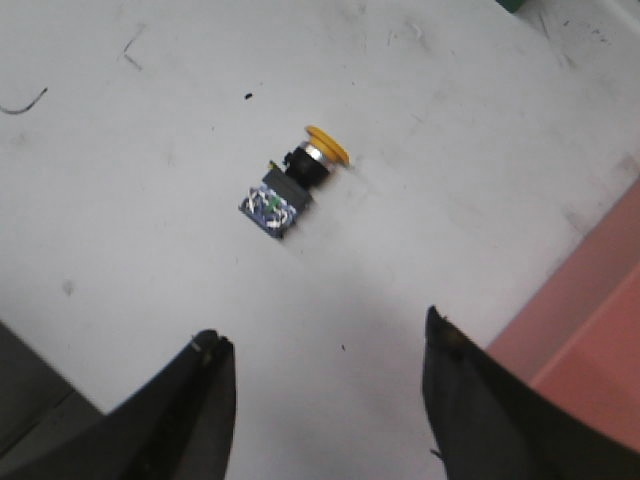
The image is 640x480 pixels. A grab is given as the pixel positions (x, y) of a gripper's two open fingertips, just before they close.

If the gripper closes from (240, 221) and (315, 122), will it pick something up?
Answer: Yes

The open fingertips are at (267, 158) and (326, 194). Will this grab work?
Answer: Yes

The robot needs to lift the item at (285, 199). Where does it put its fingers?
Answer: [[262, 156], [323, 210]]

